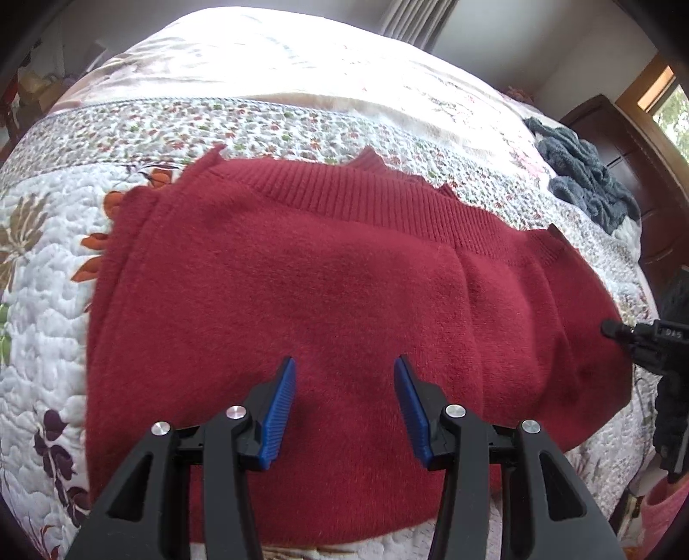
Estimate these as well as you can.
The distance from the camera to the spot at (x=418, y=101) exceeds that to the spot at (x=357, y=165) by 202 mm.
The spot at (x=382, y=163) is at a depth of 263 mm.
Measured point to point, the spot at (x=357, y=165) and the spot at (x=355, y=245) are 111 mm apart.
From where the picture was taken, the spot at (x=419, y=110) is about 423 mm away.
